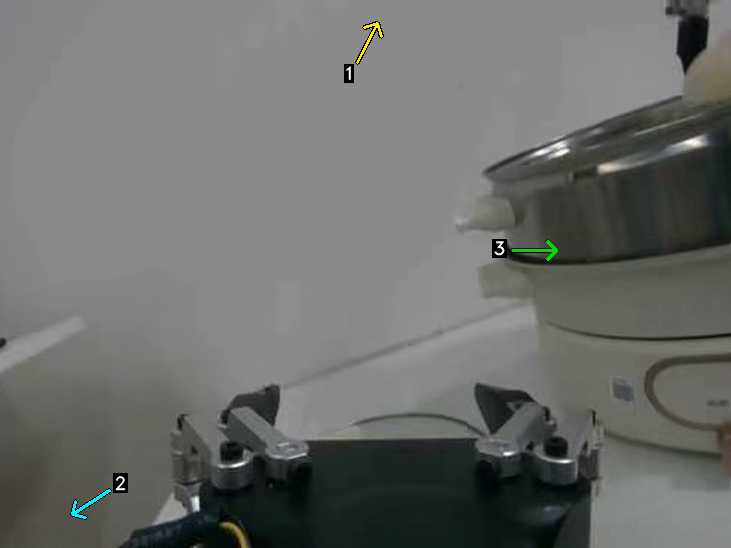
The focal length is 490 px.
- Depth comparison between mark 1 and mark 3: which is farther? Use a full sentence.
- Depth comparison of mark 1 and mark 3: the farther is mark 1.
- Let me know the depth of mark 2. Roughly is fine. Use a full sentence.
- From the viewpoint of this photo, mark 2 is 77 cm away.
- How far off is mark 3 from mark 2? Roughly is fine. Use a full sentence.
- The distance separating mark 2 and mark 3 is roughly 85 cm.
